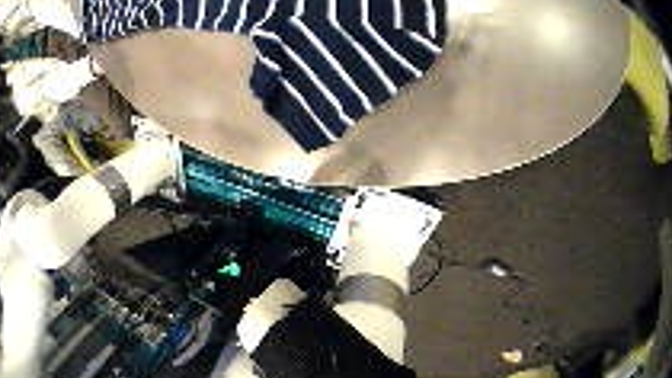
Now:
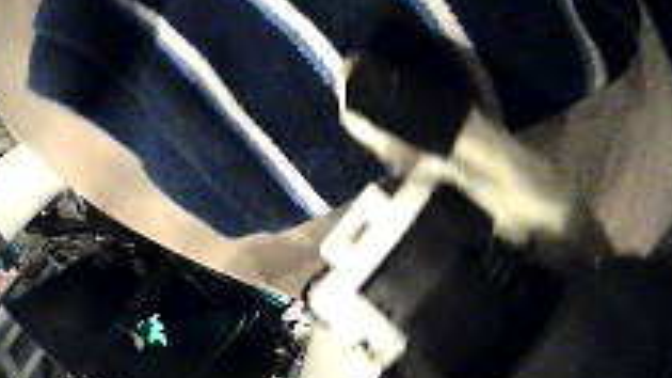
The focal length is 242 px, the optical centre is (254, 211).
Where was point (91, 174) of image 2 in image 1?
[232, 135]
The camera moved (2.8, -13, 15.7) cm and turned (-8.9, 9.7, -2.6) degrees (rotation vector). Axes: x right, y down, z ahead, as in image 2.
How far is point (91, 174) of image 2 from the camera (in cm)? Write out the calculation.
In image 1: (232, 135)
Lens distortion: too large to triangulate
Estimated depth ≈ 13.5 cm
